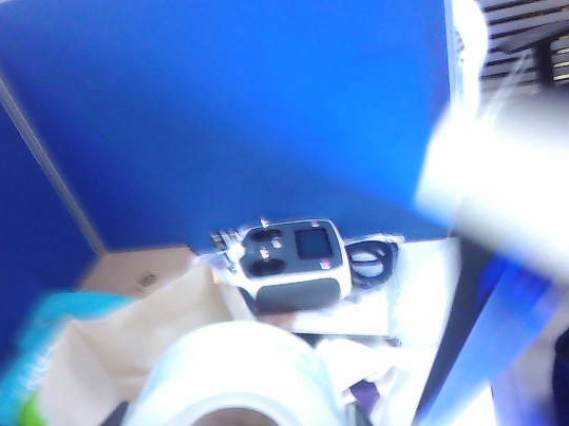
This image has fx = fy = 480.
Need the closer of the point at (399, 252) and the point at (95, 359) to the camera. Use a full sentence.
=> Measured from the camera, the closer of the point at (399, 252) and the point at (95, 359) is the point at (95, 359).
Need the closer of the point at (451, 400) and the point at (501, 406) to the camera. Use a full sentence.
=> Measured from the camera, the closer of the point at (451, 400) and the point at (501, 406) is the point at (451, 400).
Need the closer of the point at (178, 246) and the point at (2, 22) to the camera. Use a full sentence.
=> Measured from the camera, the closer of the point at (178, 246) and the point at (2, 22) is the point at (2, 22).
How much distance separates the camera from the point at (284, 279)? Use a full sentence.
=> The image puts the point at (284, 279) at a depth of 562mm.
